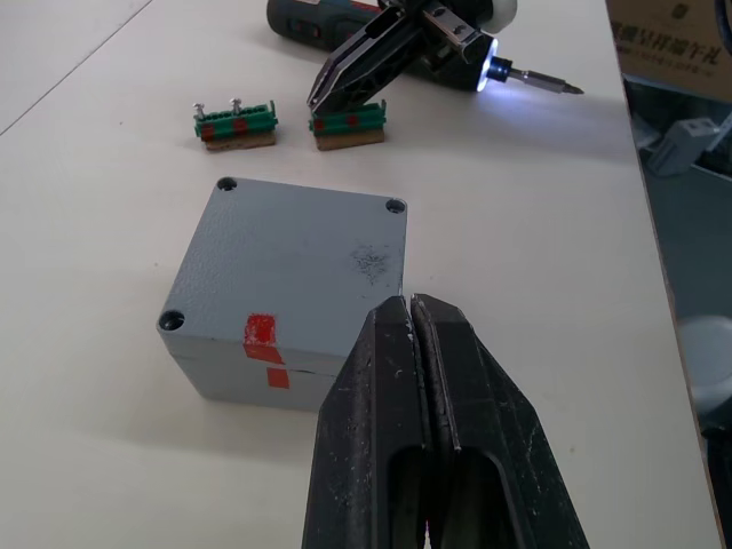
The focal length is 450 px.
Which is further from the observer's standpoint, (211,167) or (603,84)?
(603,84)

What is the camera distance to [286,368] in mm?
147

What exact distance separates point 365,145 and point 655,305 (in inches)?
7.33

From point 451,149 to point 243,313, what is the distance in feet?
0.641

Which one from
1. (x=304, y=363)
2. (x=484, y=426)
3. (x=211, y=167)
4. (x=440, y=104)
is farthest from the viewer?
(x=440, y=104)

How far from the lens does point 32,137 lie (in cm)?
26.8

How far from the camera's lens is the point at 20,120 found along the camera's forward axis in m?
0.277

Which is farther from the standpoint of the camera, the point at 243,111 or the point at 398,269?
the point at 243,111

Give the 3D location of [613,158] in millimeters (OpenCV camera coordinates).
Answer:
(165, -77, 300)

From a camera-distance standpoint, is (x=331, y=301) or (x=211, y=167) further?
(x=211, y=167)

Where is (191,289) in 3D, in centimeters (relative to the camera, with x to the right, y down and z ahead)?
(-5.7, 0.6, 14.5)

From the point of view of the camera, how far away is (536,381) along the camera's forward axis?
0.199 m

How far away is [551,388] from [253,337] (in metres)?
0.134

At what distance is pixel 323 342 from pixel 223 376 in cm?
4.5

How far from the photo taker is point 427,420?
2.52 inches

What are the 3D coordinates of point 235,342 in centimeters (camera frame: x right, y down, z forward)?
(-4.0, 2.1, 13.6)

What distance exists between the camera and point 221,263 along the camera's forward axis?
15.2 cm

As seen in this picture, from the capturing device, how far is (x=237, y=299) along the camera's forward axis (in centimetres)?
14.4

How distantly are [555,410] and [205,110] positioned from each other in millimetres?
268

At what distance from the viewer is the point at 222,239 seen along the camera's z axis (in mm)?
158

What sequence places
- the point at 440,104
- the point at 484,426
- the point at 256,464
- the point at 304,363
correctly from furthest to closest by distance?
the point at 440,104, the point at 256,464, the point at 304,363, the point at 484,426

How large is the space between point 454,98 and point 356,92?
0.091 metres

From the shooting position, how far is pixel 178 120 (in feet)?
0.933
